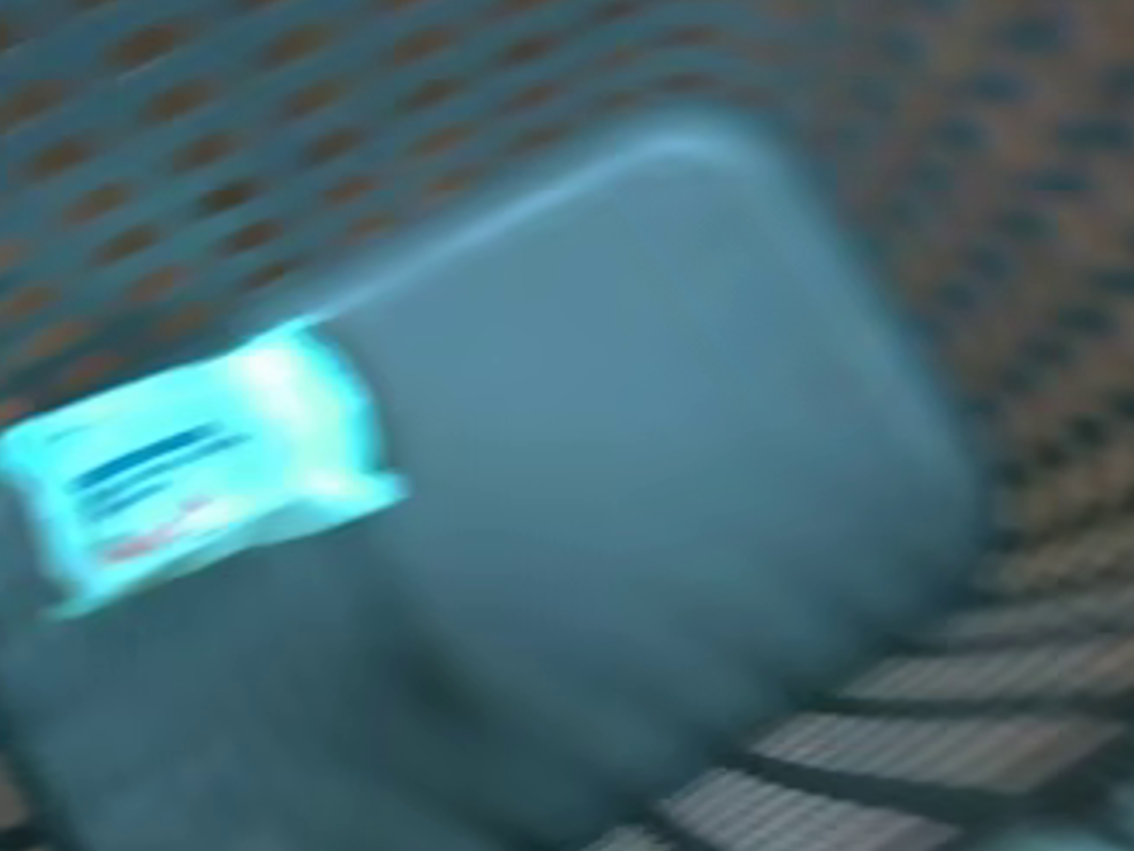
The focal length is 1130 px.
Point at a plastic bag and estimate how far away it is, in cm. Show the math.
Position in the image: (205, 465)
Edge pixels: (34, 526), (373, 404)
Size in pixels = sqrt((373 - 34)^2 + (526 - 404)^2) = 360 px
Physical size ≈ 12.4 cm
Depth = focal length * physical size / size in pixels = 1130 * 12.4 / 360 = 38.9 cm
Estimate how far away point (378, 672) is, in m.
0.404
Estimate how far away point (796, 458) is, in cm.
42.4
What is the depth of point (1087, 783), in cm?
16.7
